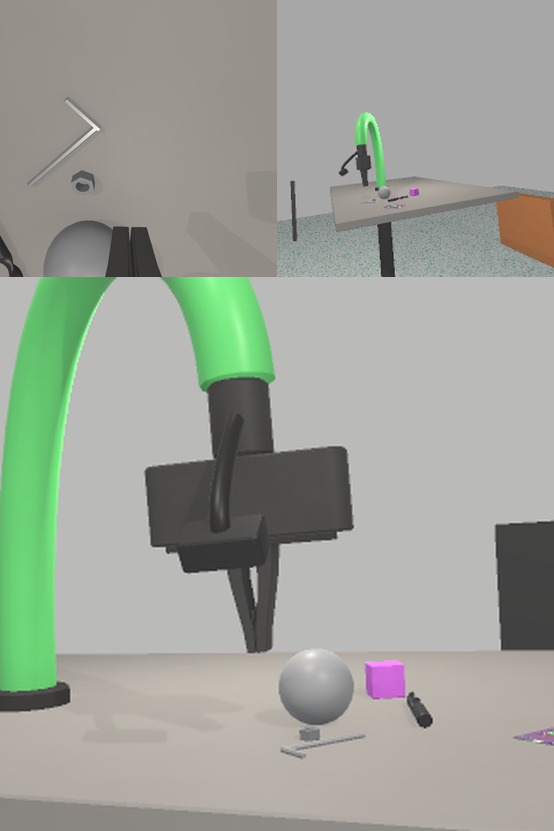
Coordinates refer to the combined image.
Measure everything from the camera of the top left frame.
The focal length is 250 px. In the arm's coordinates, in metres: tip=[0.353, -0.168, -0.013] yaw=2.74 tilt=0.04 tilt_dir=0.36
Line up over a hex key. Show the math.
Hex key: at (73, 145)
Going straight down, the gripper lands at: (125, 149)
Error right in the picture: about -0.036 m
Error up in the picture: about 0.004 m
Picture right, in the arm's axes = (cos(yaw), sin(yaw)) = (cos(2.74), sin(2.74)) = (-0.920, 0.391)
Picture up, in the arm's axes = (-sin(yaw), cos(yaw)) = (-0.391, -0.920)
Move = error right * picture right + error up * picture up = -0.036 * (-0.920, 0.391) + 0.004 * (-0.391, -0.920) = (0.032, -0.018) m
Target = tip + move = (0.353, -0.168) + (0.032, -0.018) = (0.385, -0.186) m
Distance to move = sqrt(0.032^2 + (-0.018)^2) = 0.037 m
Lined up to begin with (within 0.02 m)? 0.037 >= 0.02, so no
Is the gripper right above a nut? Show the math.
Nut: at (81, 186)
Going straight down, the gripper lands at: (125, 149)
Error right in the picture: about -0.032 m
Error up in the picture: about -0.034 m
Picture right, in the arm's axes = (cos(yaw), sin(yaw)) = (cos(2.74), sin(2.74)) = (-0.920, 0.391)
Picture up, in the arm's axes = (-sin(yaw), cos(yaw)) = (-0.391, -0.920)
Move = error right * picture right + error up * picture up = -0.032 * (-0.920, 0.391) + (-0.034) * (-0.391, -0.920) = (0.043, 0.019) m
Target = tip + move = (0.353, -0.168) + (0.043, 0.019) = (0.396, -0.149) m
Distance to move = sqrt(0.043^2 + 0.019^2) = 0.047 m
Lined up (within 0.02 m)? 0.047 >= 0.02, so no
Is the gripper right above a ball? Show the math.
Ball: at (79, 251)
Going straight down, the gripper lands at: (125, 149)
Error right in the picture: about -0.029 m
Error up in the picture: about -0.057 m
Picture right, in the arm's axes = (cos(yaw), sin(yaw)) = (cos(2.74), sin(2.74)) = (-0.920, 0.391)
Picture up, in the arm's axes = (-sin(yaw), cos(yaw)) = (-0.391, -0.920)
Move = error right * picture right + error up * picture up = -0.029 * (-0.920, 0.391) + (-0.057) * (-0.391, -0.920) = (0.049, 0.041) m
Target = tip + move = (0.353, -0.168) + (0.049, 0.041) = (0.402, -0.127) m
Distance to move = sqrt(0.049^2 + 0.041^2) = 0.064 m
Lined up (within 0.02 m)? 0.064 >= 0.02, so no
